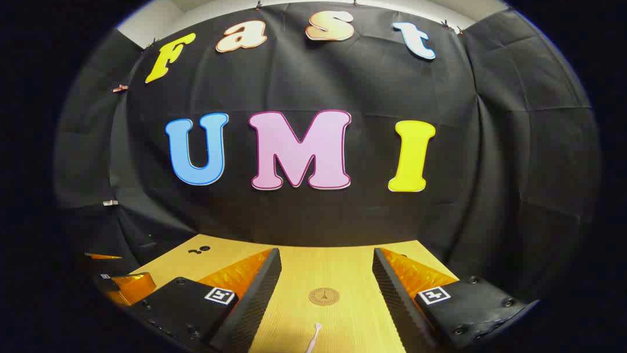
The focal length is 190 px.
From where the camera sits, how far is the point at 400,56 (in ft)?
1.823

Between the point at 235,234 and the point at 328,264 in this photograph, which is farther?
the point at 235,234

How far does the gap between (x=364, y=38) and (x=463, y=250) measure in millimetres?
1125

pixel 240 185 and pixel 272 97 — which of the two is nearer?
pixel 272 97

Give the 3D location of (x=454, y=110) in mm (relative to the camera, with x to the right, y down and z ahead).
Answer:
(604, -315, 578)

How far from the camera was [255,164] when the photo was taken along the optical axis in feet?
2.146

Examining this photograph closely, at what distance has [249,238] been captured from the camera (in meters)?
0.772

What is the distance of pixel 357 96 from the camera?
1.963 feet

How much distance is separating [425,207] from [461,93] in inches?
24.22

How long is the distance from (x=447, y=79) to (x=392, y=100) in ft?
1.147

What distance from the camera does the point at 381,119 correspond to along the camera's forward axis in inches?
24.02

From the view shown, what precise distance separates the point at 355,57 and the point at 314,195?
0.628m

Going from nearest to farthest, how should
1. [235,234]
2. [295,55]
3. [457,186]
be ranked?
1. [295,55]
2. [457,186]
3. [235,234]

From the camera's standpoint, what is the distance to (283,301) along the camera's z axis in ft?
1.339

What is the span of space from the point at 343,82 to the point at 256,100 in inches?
12.98

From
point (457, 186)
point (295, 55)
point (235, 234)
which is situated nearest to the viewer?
point (295, 55)

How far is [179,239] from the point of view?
0.741 metres

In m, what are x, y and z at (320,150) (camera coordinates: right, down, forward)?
(0.025, -0.102, 0.637)

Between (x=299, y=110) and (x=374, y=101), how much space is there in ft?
0.904

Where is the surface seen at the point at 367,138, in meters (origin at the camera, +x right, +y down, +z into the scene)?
(0.192, -0.151, 0.628)

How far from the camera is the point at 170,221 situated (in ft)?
2.361

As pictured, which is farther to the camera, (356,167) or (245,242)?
(245,242)

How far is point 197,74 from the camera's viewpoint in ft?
1.865
